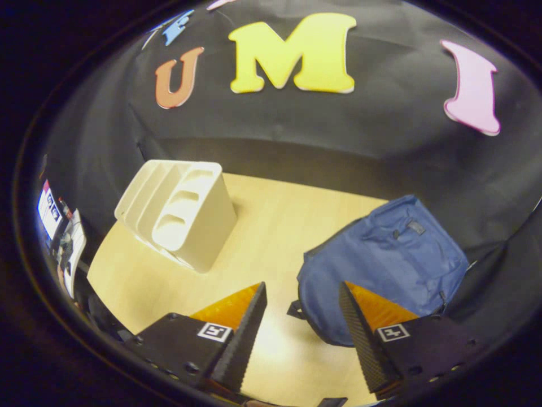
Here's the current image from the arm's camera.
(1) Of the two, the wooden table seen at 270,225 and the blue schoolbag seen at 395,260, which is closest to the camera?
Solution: the blue schoolbag
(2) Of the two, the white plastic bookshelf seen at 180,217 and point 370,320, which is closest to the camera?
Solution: point 370,320
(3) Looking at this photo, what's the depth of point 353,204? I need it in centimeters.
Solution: 48.2 cm
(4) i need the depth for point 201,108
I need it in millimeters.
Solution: 488 mm
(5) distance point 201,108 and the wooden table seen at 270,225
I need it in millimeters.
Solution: 475 mm
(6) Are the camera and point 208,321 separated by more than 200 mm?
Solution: no
